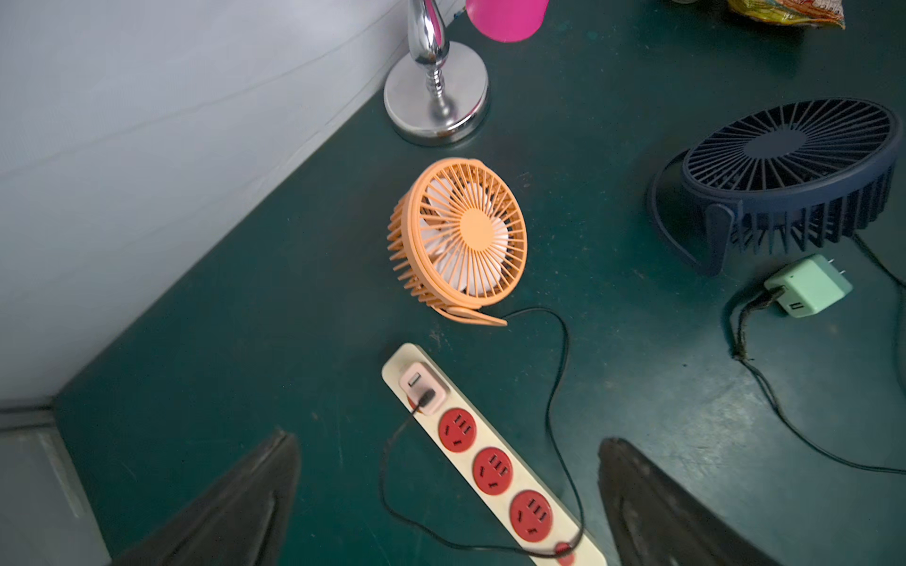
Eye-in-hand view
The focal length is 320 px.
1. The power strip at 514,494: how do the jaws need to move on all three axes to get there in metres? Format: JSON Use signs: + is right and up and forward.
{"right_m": 0.058, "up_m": -0.199, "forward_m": 0.105}
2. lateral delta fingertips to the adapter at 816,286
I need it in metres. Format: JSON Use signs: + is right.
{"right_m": 0.334}
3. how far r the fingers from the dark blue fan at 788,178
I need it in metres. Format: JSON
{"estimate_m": 0.323}
